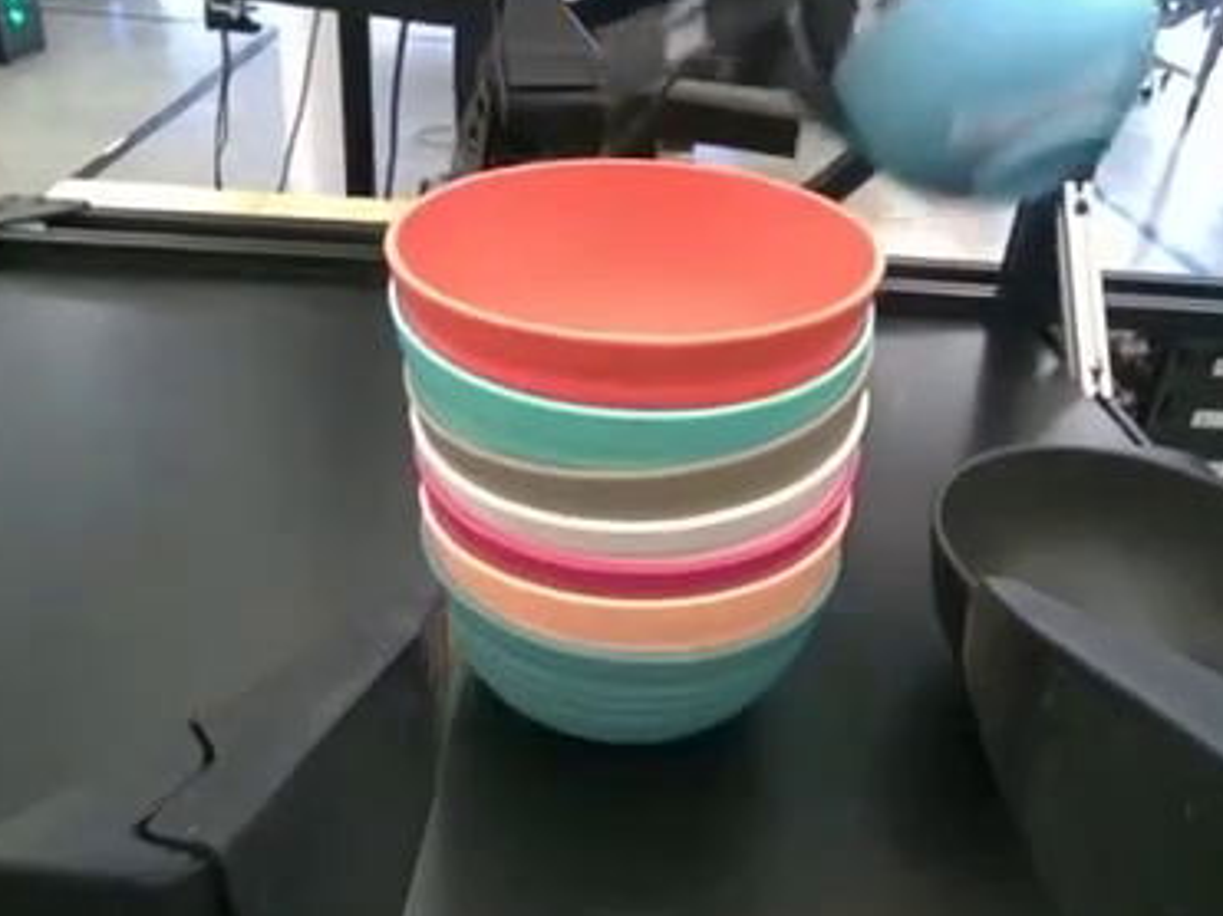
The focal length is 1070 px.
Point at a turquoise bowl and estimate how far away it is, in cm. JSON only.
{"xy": [627, 700], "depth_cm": 34.5}
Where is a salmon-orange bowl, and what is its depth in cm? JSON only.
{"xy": [710, 621], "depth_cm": 32.6}
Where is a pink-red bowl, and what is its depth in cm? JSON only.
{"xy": [568, 571], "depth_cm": 31.5}
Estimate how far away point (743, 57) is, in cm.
48.8
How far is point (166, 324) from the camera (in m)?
0.653
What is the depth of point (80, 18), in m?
5.300
